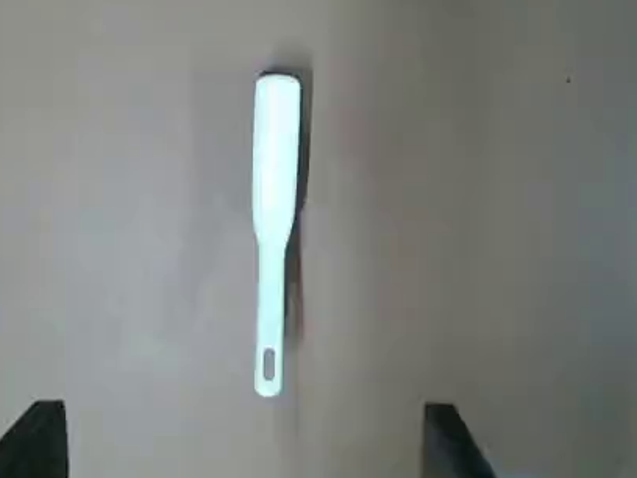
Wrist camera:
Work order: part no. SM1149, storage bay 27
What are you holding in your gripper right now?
Nothing, it's empty.
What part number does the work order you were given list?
SM1149
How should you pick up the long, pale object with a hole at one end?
Close your fingers across its narrow handle, one on each side, and then lift it.
The brush @ (274,227) is less than 1 m from camera, true? Reply YES or NO.
YES.
For this image, determine the depth of the spot at (78,272). [metres]
0.583 m.
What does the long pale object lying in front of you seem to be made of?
It seems to be made of smooth plastic.
